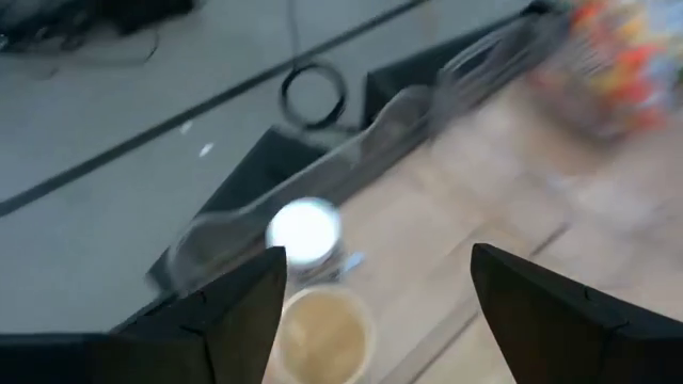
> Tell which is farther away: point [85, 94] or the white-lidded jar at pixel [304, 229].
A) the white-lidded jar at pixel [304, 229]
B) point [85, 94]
B)
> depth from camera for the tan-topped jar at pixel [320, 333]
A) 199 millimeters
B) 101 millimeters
A)
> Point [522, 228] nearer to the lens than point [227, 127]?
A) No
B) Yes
B)
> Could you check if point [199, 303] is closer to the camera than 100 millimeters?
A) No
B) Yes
B)
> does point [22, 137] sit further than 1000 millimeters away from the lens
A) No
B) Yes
B)
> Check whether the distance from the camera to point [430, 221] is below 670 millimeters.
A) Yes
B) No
A)
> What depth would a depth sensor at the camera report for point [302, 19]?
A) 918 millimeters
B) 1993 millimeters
B)
